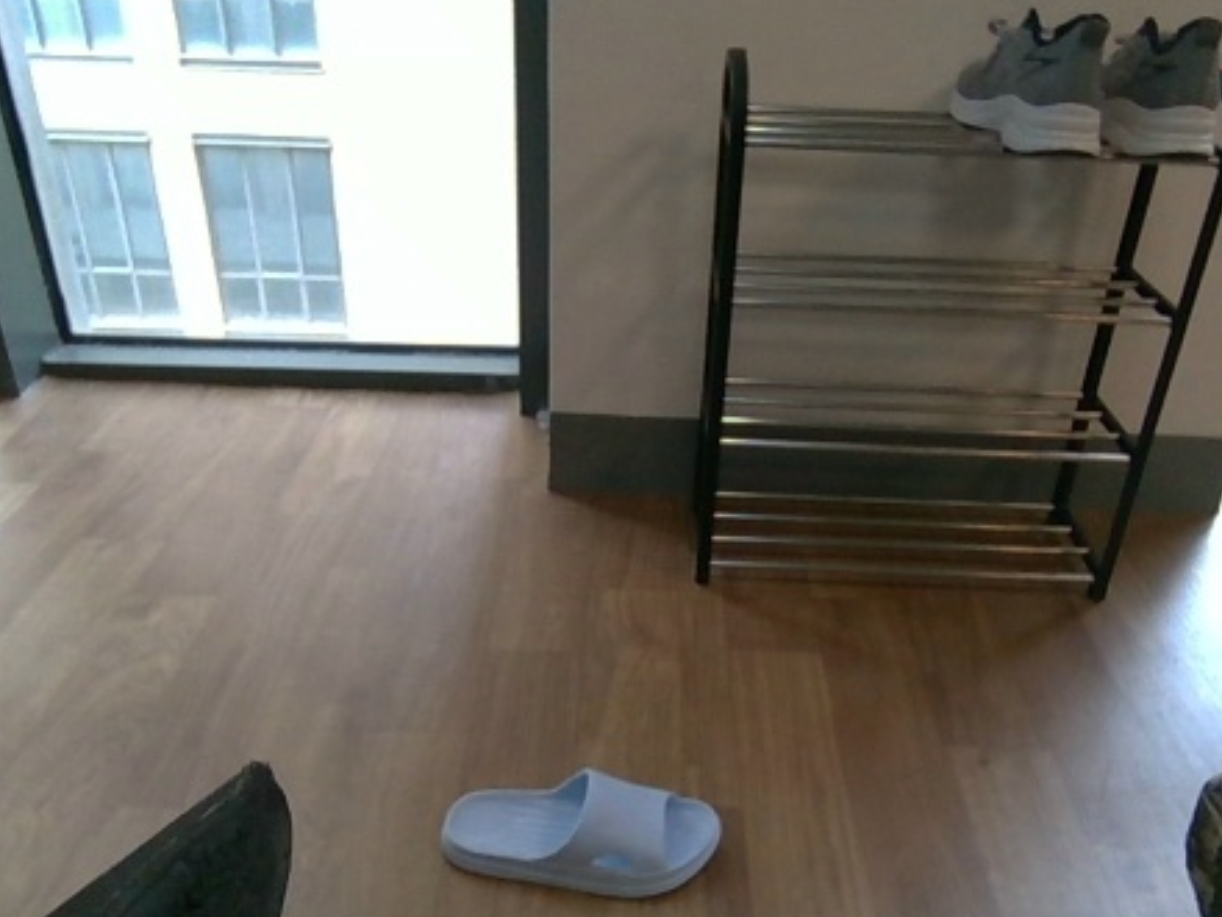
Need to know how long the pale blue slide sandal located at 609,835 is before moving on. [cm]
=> 21.3
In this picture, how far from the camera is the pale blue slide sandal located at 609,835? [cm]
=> 86.0
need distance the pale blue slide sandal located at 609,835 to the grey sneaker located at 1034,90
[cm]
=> 79.4
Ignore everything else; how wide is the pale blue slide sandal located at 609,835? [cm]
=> 9.3
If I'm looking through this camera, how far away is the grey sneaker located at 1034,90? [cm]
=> 104.5
